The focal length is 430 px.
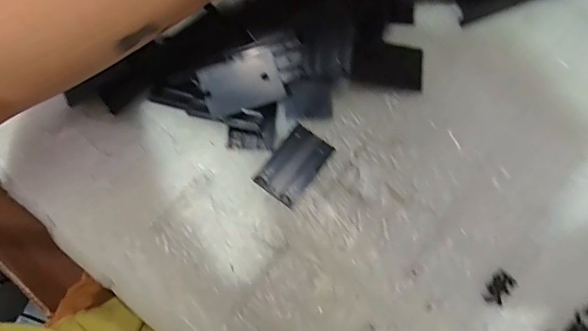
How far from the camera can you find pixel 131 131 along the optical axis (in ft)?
1.072

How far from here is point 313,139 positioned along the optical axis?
1.050 ft

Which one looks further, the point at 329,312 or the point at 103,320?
the point at 103,320

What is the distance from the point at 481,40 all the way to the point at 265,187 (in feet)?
0.685

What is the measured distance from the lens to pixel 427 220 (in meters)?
0.310

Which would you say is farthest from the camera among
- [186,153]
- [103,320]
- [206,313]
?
[103,320]

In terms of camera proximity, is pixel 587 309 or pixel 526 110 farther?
pixel 526 110

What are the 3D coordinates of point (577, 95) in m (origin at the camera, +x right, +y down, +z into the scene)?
(0.218, -0.054, 0.332)

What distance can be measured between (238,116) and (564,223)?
0.800 feet

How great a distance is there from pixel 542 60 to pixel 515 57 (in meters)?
0.021

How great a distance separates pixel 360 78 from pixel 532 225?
0.162m

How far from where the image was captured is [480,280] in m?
0.298

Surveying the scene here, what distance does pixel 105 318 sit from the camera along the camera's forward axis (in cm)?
38.1

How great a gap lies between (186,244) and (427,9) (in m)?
0.262

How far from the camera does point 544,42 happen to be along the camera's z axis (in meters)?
0.344

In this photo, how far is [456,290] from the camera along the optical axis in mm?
296

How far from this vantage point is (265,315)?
29.1cm

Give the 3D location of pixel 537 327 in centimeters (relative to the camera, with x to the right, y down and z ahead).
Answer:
(16.2, 10.8, 28.8)

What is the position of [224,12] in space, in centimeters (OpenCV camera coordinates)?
(-5.1, -11.3, 32.0)

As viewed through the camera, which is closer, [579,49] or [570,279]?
[570,279]

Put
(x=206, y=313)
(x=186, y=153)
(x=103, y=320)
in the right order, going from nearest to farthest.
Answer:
(x=206, y=313) < (x=186, y=153) < (x=103, y=320)

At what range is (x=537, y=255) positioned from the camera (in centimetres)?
30.1

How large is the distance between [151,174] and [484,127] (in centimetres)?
25.2
